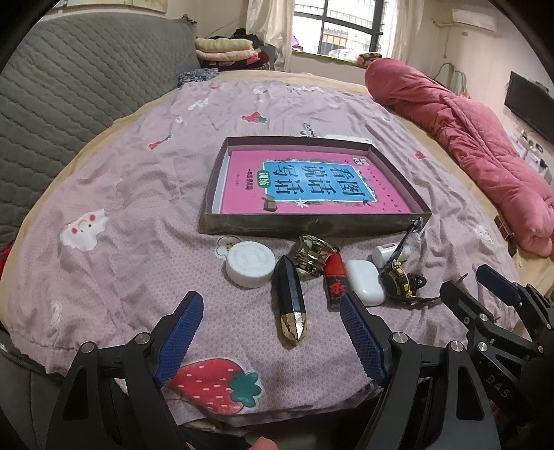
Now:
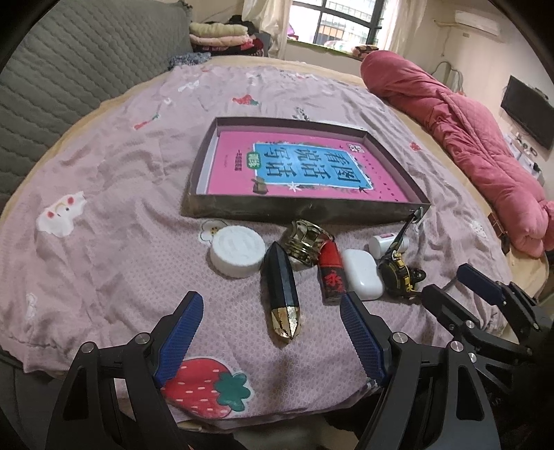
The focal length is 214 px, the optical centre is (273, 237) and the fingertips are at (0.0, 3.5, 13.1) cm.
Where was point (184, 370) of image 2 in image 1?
[202, 369]
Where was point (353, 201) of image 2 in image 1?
[356, 215]
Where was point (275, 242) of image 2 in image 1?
[284, 255]
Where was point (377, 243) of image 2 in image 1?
[379, 253]
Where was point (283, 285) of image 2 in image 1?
[291, 294]
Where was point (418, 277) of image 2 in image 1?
[418, 283]
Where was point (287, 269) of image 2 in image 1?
[295, 279]
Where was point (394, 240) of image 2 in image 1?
[395, 250]
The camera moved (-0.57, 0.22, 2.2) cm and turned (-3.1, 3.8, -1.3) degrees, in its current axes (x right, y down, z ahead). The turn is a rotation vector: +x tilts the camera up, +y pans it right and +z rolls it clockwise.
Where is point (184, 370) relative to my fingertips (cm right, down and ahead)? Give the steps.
Same point in image 1: (202, 369)
Lens distortion: too large to triangulate
Depth by eye ≈ 12.9 cm
Right of the camera ≈ -6.7 cm
Down from the camera ≈ 10.0 cm
Offset = (right, down, depth) − fingertips = (-6.7, 10.0, 12.9) − (0.0, 3.5, 13.1) = (-6.7, 6.5, -0.2) cm
Would the fingertips close on that exact spot? no
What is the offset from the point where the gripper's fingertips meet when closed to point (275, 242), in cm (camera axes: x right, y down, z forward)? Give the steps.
Same point in image 1: (284, 255)
Lens distortion: small
With the camera's turn undone = (284, 255) rotated by (3.1, -3.8, 1.3) degrees = (270, 243)
Disparity in x = 270 − 275 = -5 px, too small to triangulate
Depth by eye ≈ 19.7 cm
Right of the camera = (x − centre x) × depth ÷ focal length = (275 − 273) × 19.7 ÷ 214 = 0.2 cm
Down from the camera = (y − centre y) × depth ÷ focal length = (242 − 237) × 19.7 ÷ 214 = 0.5 cm
Offset = (right, down, depth) − fingertips = (0.2, 0.5, 19.7) − (0.0, 3.5, 13.1) = (0.2, -3.0, 6.6) cm
Would the fingertips close on that exact spot? no
